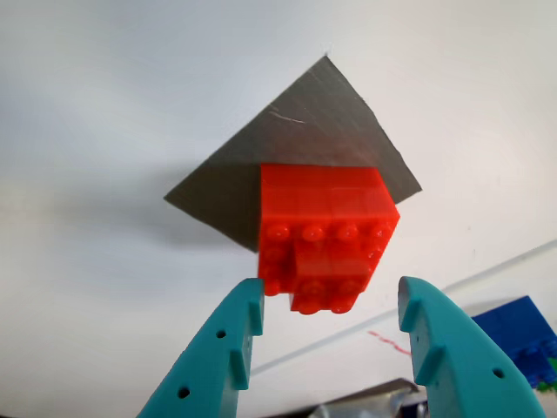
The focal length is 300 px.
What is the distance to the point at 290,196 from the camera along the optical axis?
0.239ft

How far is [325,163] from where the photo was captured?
0.084 meters

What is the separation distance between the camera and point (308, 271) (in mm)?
71

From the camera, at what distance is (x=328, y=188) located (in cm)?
7.7

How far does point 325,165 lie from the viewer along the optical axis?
8.3cm

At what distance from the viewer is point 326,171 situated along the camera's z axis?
8.2cm

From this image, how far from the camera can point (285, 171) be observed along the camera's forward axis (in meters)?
0.079

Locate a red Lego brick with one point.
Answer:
(327, 239)
